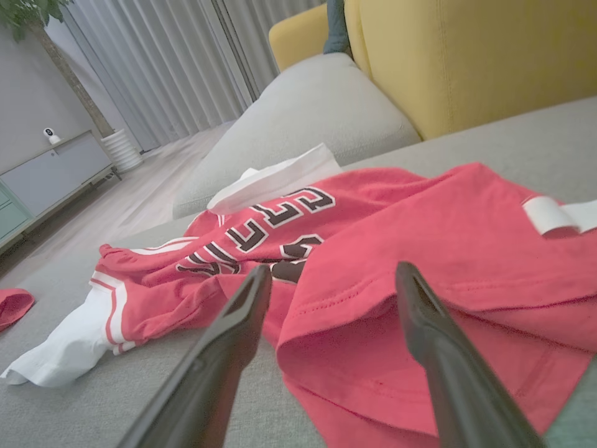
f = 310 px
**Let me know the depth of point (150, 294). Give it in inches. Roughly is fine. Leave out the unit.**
10

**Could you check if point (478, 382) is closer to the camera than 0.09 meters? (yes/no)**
yes

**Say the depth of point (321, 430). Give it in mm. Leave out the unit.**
138

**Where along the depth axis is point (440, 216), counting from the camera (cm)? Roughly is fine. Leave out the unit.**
20

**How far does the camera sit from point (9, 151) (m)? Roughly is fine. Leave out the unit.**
2.54

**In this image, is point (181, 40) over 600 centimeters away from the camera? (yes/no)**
no

